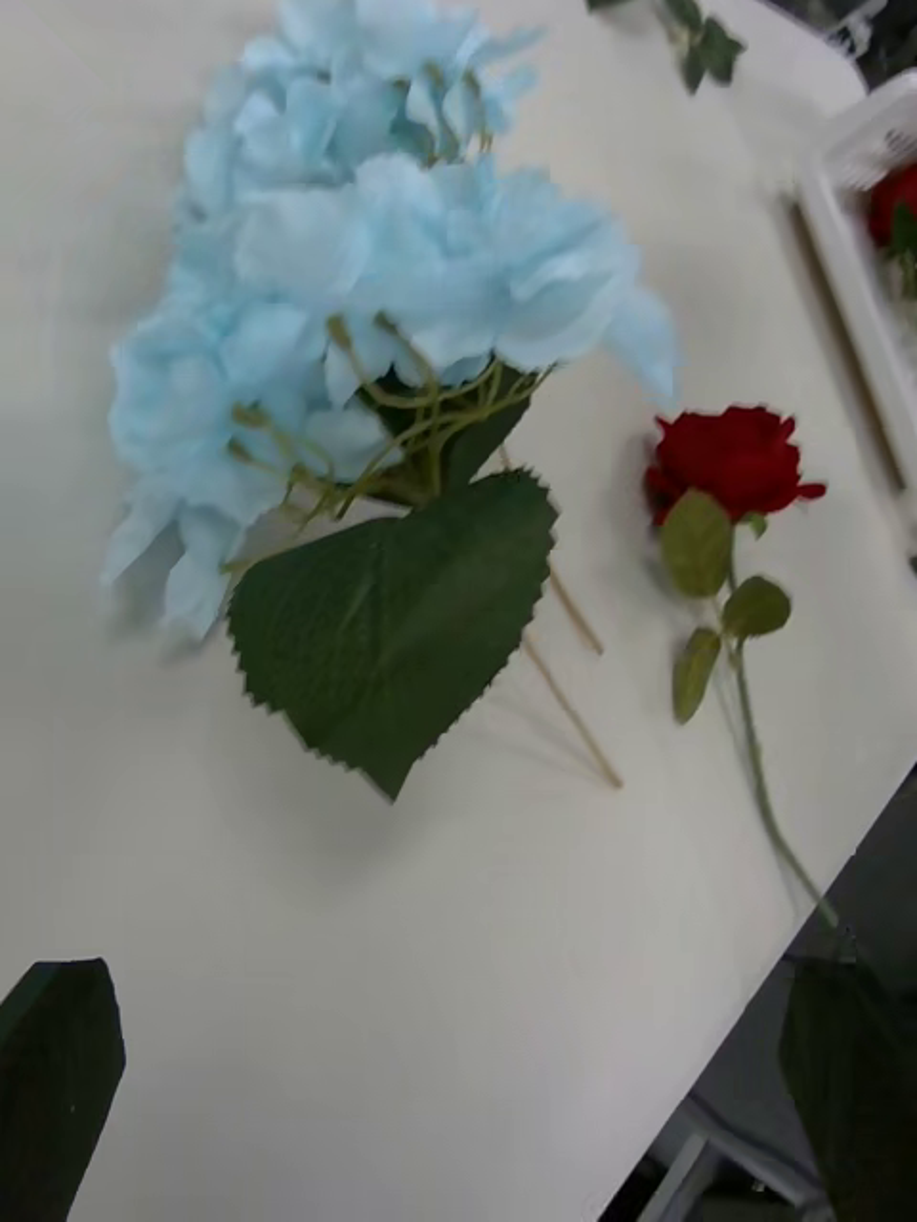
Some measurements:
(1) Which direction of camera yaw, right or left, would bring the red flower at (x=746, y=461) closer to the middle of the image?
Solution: right
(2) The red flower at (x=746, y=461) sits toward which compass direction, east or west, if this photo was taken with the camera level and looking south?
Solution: west
